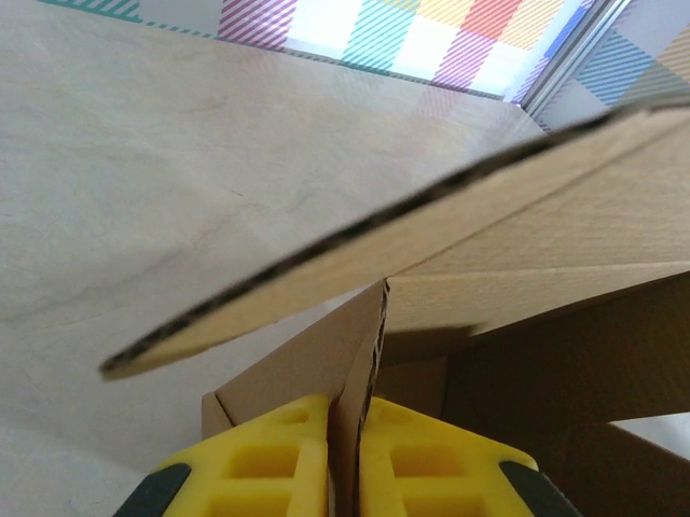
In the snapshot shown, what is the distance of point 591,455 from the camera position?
0.183m

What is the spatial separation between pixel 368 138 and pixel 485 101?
35.0 centimetres

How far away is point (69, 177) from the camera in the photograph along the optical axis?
11.00 inches

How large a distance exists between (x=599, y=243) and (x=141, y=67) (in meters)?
0.424

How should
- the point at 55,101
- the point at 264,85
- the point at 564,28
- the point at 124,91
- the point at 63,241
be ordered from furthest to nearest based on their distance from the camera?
the point at 564,28, the point at 264,85, the point at 124,91, the point at 55,101, the point at 63,241

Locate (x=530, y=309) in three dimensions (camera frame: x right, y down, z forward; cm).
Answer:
(6.6, 1.7, 14.6)

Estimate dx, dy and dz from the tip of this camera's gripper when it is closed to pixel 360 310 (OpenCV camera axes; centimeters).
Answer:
(0.3, -2.5, -1.0)

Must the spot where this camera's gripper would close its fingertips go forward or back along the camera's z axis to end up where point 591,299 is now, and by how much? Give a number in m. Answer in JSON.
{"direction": "forward", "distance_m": 0.065}

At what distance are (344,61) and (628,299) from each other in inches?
21.27

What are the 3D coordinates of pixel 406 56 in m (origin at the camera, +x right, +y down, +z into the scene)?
(0.103, -0.308, 0.638)

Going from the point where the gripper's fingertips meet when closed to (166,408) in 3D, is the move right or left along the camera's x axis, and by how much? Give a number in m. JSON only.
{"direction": "left", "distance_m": 0.087}

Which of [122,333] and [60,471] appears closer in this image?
[60,471]

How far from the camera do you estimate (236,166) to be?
353 mm

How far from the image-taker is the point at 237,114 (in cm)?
40.3

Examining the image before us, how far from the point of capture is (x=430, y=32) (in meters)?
0.622

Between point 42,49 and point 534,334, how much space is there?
432mm

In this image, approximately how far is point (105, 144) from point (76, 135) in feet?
0.067

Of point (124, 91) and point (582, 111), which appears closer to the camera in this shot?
point (124, 91)

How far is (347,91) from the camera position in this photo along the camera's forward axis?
0.530 m

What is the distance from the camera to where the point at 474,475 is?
0.199 feet

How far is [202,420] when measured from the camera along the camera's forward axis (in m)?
0.203

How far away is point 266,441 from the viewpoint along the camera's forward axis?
0.071 meters

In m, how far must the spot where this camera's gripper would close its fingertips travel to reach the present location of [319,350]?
0.016

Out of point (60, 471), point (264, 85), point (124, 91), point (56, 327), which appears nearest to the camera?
point (60, 471)

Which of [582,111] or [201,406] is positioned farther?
[582,111]

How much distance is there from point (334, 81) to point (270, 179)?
0.790 ft

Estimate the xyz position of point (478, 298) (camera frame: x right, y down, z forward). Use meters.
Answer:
(0.036, 0.010, 0.110)
